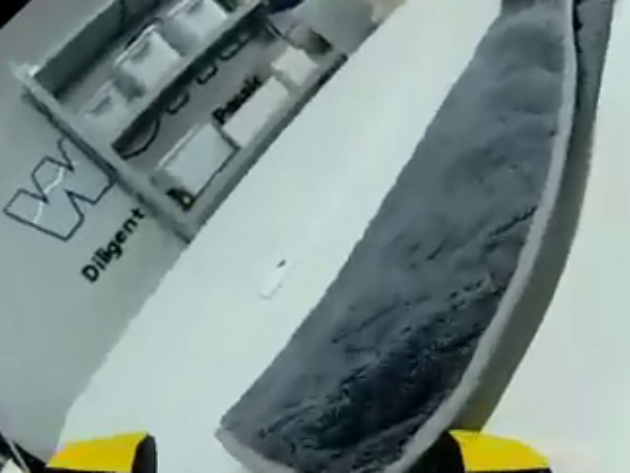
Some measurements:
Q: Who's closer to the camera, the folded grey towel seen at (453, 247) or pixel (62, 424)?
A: Looks like the folded grey towel seen at (453, 247).
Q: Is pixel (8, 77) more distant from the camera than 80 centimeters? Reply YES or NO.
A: YES.
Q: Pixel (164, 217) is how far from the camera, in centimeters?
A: It's 246.4 centimeters away.
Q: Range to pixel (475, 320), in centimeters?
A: It's about 12.9 centimeters away.
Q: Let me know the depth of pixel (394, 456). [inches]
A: I'd estimate 4.3 inches.
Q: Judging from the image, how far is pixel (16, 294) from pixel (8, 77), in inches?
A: I'd say 55.3 inches.
